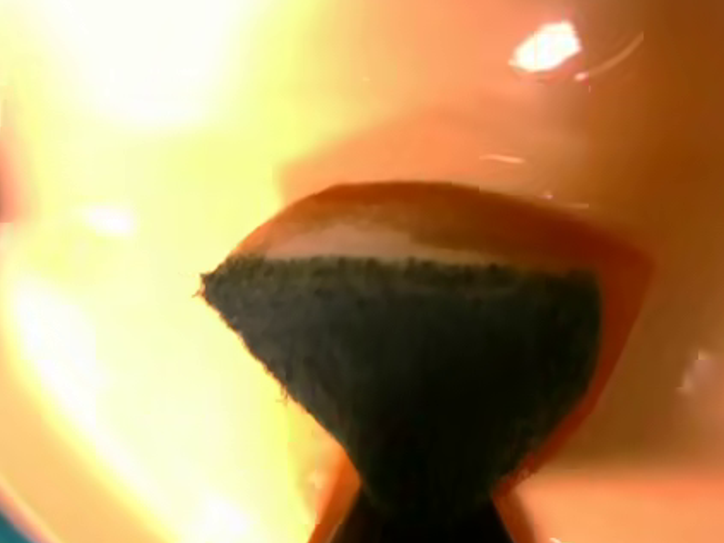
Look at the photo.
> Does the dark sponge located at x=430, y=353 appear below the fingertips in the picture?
no
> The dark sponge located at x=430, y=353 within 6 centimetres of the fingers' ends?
yes
